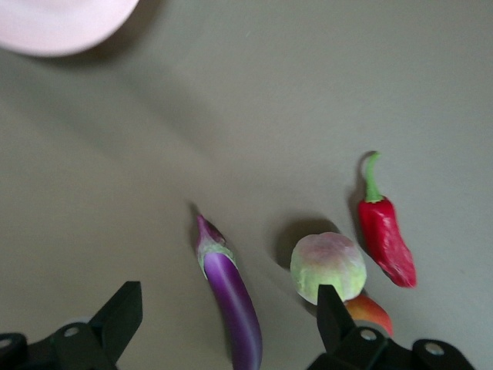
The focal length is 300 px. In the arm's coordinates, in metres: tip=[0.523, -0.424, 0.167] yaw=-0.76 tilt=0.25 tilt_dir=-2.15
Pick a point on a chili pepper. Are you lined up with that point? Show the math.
Chili pepper: at (387, 250)
Where the gripper would land: (231, 193)
Gap right in the picture ≈ 0.165 m
Gap up in the picture ≈ -0.058 m
Picture right, in the arm's axes = (cos(yaw), sin(yaw)) = (cos(-0.76), sin(-0.76)) = (0.725, -0.689)
Picture up, in the arm's axes = (-sin(yaw), cos(yaw)) = (0.689, 0.725)
Move = gap right * picture right + gap up * picture up = 0.165 * (0.725, -0.689) + (-0.058) * (0.689, 0.725) = (0.080, -0.156) m
Target = tip + move = (0.523, -0.424) + (0.080, -0.156) = (0.603, -0.580) m
Length of the move = sqrt(0.080^2 + (-0.156)^2) = 0.175 m
Lined up (within 0.02 m)? 0.175 >= 0.02, so no
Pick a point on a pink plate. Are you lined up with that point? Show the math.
Pink plate: at (36, 27)
Where the gripper would land: (231, 193)
Gap right in the picture ≈ -0.159 m
Gap up in the picture ≈ 0.162 m
Picture right, in the arm's axes = (cos(yaw), sin(yaw)) = (cos(-0.76), sin(-0.76)) = (0.725, -0.689)
Picture up, in the arm's axes = (-sin(yaw), cos(yaw)) = (0.689, 0.725)
Move = gap right * picture right + gap up * picture up = -0.159 * (0.725, -0.689) + 0.162 * (0.689, 0.725) = (-0.004, 0.227) m
Target = tip + move = (0.523, -0.424) + (-0.004, 0.227) = (0.519, -0.197) m
Length of the move = sqrt((-0.004)^2 + 0.227^2) = 0.227 m
Lined up (within 0.02 m)? 0.227 >= 0.02, so no
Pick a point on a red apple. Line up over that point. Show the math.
Red apple: at (362, 307)
Where the gripper would land: (231, 193)
Gap right in the picture ≈ 0.142 m
Gap up in the picture ≈ -0.128 m
Picture right, in the arm's axes = (cos(yaw), sin(yaw)) = (cos(-0.76), sin(-0.76)) = (0.725, -0.689)
Picture up, in the arm's axes = (-sin(yaw), cos(yaw)) = (0.689, 0.725)
Move = gap right * picture right + gap up * picture up = 0.142 * (0.725, -0.689) + (-0.128) * (0.689, 0.725) = (0.015, -0.191) m
Target = tip + move = (0.523, -0.424) + (0.015, -0.191) = (0.538, -0.615) m
Length of the move = sqrt(0.015^2 + (-0.191)^2) = 0.192 m
Lined up to begin with (within 0.02 m)? 0.192 >= 0.02, so no
